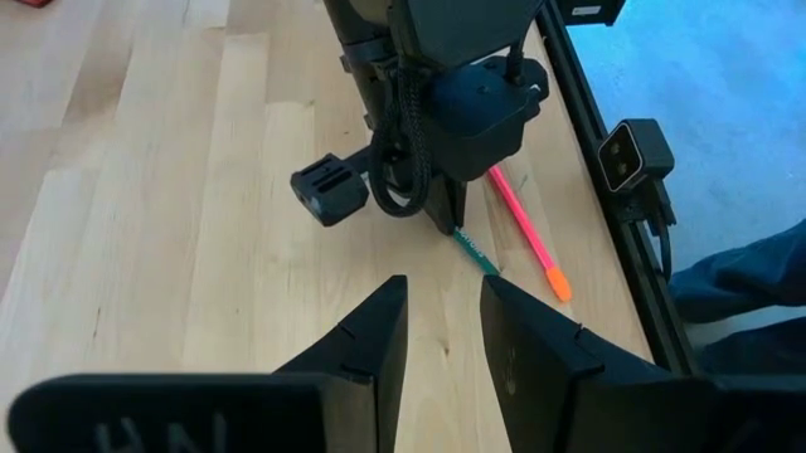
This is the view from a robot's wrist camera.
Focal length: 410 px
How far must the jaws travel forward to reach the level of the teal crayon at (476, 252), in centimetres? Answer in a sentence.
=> It's 20.0cm.
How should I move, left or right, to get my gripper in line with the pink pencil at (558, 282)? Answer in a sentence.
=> The answer is right.
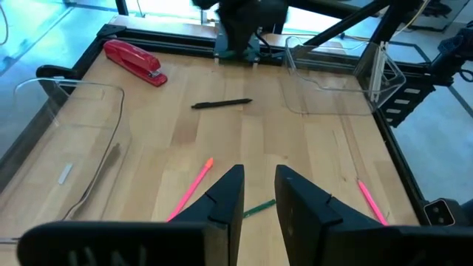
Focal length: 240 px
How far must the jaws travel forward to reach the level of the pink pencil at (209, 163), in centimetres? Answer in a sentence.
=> It's 31.3cm.
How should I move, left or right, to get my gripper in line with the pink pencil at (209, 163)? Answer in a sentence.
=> The answer is left.
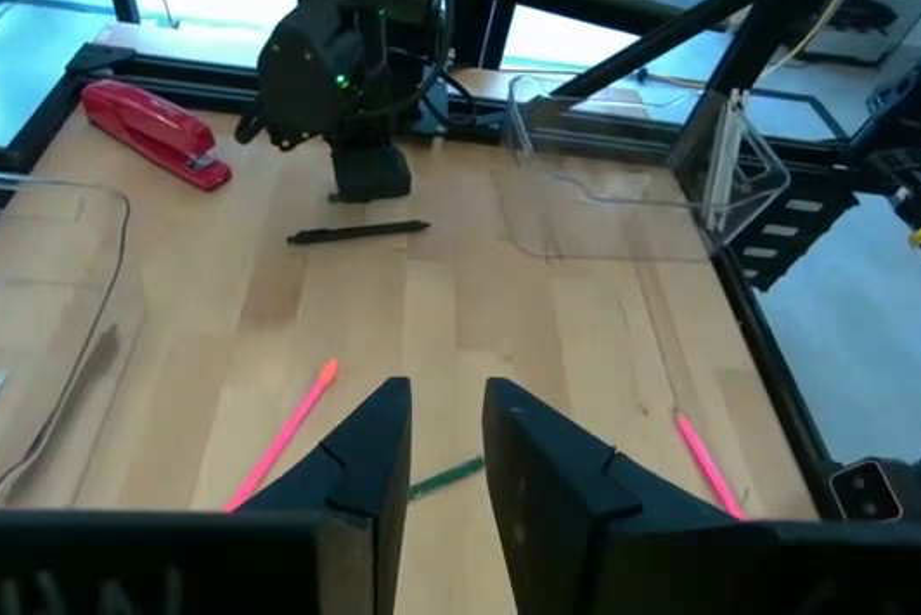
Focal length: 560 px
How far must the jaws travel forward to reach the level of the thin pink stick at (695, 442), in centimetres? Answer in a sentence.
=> It's 29.5cm.
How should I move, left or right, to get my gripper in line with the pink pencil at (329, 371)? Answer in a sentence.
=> The answer is left.
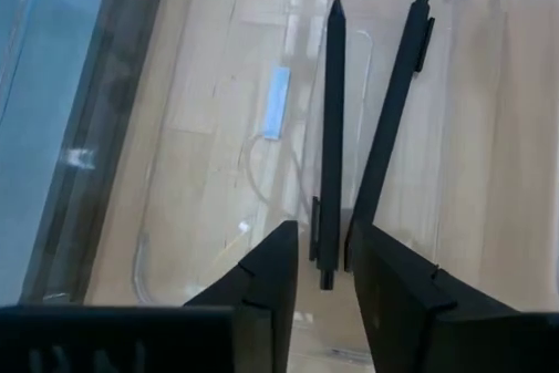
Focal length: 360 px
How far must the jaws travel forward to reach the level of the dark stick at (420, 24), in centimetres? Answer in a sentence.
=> It's 10.2cm.
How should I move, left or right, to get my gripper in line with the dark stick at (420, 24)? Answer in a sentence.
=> The answer is right.
